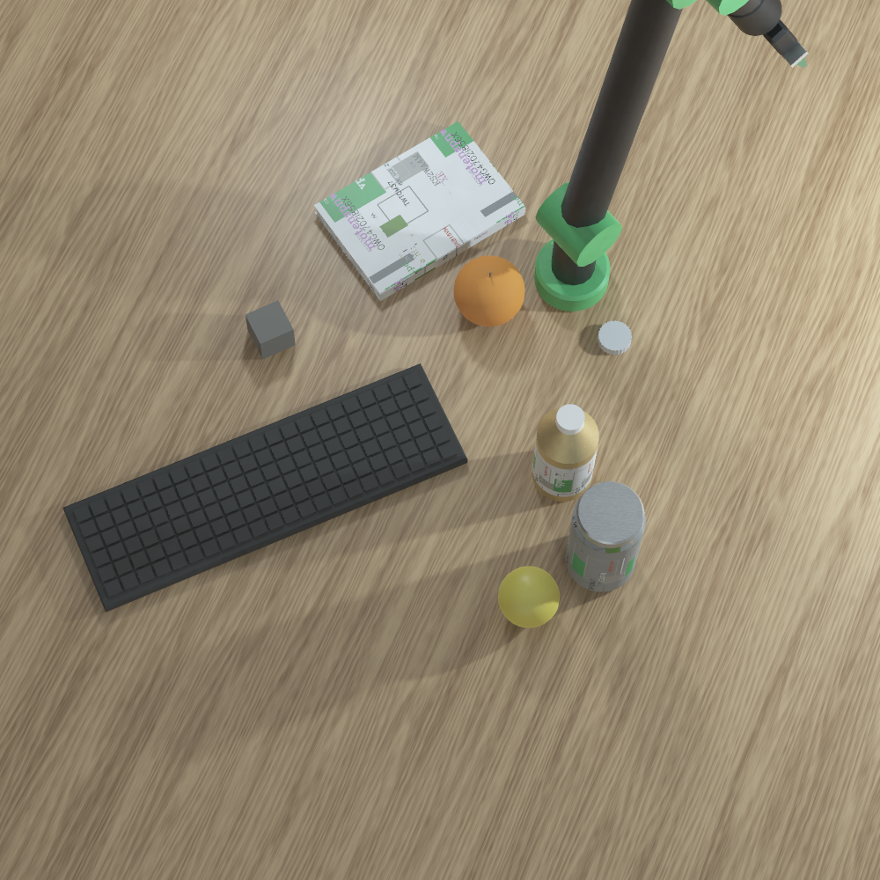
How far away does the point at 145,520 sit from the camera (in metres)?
2.46

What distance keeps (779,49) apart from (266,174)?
2.060 feet

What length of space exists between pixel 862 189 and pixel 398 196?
0.55 m

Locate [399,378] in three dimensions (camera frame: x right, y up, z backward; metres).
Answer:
(-0.046, 0.069, -2.535)

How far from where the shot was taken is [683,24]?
108.03 inches

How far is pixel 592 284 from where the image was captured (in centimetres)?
256.3

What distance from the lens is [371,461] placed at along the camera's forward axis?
2.49 m

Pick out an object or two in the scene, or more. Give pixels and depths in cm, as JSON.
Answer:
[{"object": "book", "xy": [419, 210], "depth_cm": 261.8}, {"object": "keyboard", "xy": [263, 487], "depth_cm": 248.1}]

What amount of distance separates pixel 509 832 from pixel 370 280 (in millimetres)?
659

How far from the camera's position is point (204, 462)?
8.177 feet

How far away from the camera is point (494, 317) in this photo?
2.53m

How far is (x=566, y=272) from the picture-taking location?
2.54 m

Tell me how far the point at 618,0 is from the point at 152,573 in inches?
36.47

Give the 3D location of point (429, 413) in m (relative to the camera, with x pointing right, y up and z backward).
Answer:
(-0.011, 0.030, -2.518)

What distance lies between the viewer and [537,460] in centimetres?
244.1

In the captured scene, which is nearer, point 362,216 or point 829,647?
point 829,647

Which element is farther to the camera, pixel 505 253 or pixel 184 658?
pixel 505 253

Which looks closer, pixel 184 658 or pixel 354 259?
pixel 184 658
